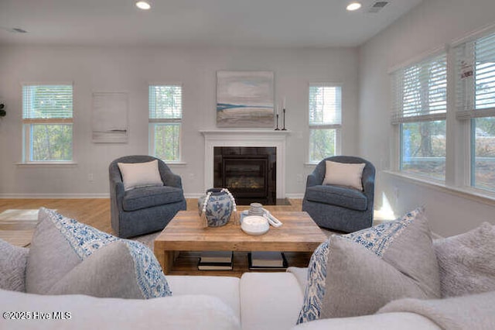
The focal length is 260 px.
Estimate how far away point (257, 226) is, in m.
1.896
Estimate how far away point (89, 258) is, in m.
0.615
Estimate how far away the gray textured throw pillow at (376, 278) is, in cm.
56.6
